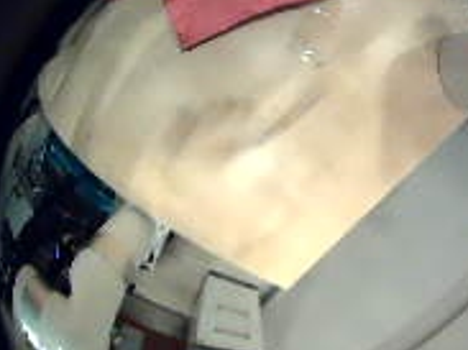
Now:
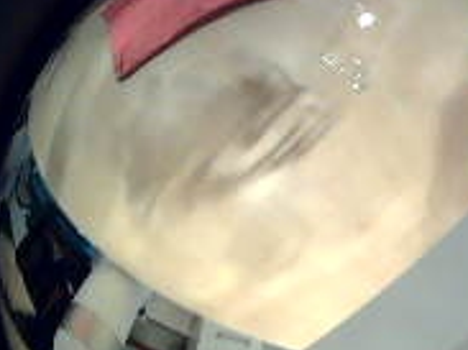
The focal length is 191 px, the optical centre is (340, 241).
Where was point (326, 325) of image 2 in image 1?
[308, 260]
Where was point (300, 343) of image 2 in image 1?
[287, 279]
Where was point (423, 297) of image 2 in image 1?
[406, 257]
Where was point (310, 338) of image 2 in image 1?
[296, 273]
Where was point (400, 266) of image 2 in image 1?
[366, 204]
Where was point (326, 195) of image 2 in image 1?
[298, 140]
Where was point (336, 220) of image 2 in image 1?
[307, 160]
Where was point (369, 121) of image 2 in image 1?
[326, 87]
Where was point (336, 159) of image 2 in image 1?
[304, 114]
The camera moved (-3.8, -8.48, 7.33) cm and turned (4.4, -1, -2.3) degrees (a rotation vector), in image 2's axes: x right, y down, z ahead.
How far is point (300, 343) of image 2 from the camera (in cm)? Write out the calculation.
Same point in image 1: (287, 279)
Lens distortion: too large to triangulate
Depth by eye ≈ 33.9 cm
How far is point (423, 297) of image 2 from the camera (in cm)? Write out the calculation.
Same point in image 1: (406, 257)
Lens distortion: too large to triangulate
Depth by eye ≈ 71.4 cm
